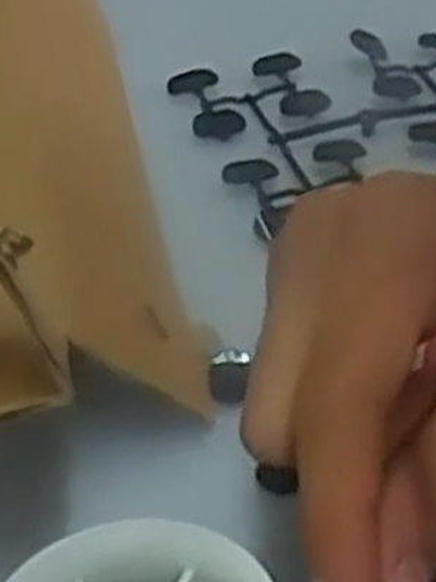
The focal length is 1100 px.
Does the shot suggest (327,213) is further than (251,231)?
No

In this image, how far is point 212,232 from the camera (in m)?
0.378

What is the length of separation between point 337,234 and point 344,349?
26mm

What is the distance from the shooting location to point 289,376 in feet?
0.704

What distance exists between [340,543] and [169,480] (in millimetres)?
109

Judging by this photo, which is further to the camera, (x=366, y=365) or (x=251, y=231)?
(x=251, y=231)

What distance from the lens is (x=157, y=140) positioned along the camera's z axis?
0.414m

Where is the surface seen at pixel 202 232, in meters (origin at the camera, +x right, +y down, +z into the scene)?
(-0.005, -0.019, 0.381)

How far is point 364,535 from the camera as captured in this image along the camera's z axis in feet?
0.635

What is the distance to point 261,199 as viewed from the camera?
0.380 meters

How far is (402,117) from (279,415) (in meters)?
0.227

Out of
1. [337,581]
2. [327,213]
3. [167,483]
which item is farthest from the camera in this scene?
[167,483]

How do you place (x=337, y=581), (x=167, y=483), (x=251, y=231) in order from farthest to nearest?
(x=251, y=231) > (x=167, y=483) > (x=337, y=581)

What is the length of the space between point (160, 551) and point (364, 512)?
4.6 cm

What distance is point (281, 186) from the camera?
38.5 cm

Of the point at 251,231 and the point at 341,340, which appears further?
the point at 251,231

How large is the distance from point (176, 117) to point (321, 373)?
23.0cm

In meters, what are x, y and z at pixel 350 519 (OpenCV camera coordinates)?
(0.024, 0.041, 0.194)

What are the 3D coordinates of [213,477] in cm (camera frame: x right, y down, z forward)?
(-0.1, 5.1, 29.9)

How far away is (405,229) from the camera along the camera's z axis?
209 mm

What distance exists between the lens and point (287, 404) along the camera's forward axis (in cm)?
21.3

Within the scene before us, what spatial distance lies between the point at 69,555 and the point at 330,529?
2.14 inches

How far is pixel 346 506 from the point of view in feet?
0.636
